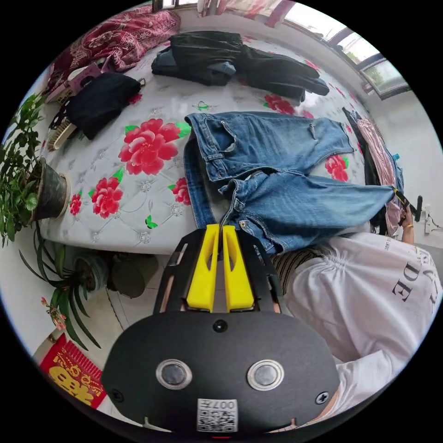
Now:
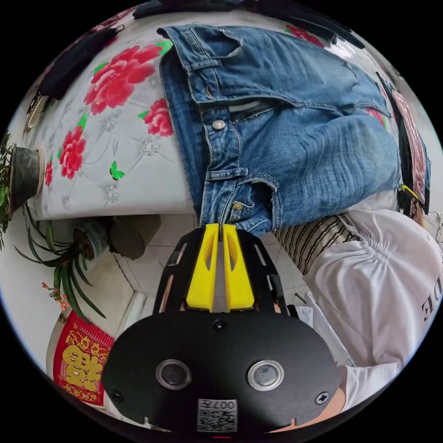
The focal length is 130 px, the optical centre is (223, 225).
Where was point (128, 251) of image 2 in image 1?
[126, 289]
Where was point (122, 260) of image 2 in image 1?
[116, 301]
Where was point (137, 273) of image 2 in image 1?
[129, 315]
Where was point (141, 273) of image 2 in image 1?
[134, 315]
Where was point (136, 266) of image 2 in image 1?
[129, 308]
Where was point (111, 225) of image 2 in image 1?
[113, 264]
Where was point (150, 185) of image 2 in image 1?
[176, 235]
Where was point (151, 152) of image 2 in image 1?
[177, 213]
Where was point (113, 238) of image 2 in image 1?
[114, 276]
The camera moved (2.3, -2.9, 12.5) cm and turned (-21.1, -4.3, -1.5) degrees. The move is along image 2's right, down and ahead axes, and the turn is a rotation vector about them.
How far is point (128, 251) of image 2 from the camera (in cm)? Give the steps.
Same point in image 1: (126, 289)
Lens distortion: too large to triangulate
Depth by eye ≈ 72.8 cm
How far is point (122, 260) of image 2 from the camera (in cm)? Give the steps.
Same point in image 1: (116, 301)
Lens distortion: too large to triangulate
Depth by eye ≈ 122.1 cm
